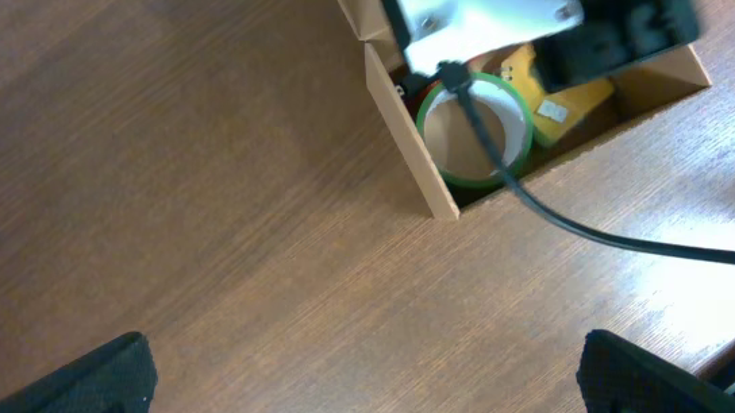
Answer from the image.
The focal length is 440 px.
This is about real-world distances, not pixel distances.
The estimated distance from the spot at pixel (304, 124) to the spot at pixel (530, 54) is 8.0 in.
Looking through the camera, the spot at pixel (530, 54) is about 14.4 in away.
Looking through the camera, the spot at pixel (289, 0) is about 15.5 in away.
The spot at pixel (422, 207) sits 15.2 in from the camera.
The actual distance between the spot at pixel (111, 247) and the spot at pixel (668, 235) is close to 19.4 in.
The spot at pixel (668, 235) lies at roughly 14.9 in from the camera.
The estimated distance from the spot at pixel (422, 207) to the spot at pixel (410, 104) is 3.5 in.
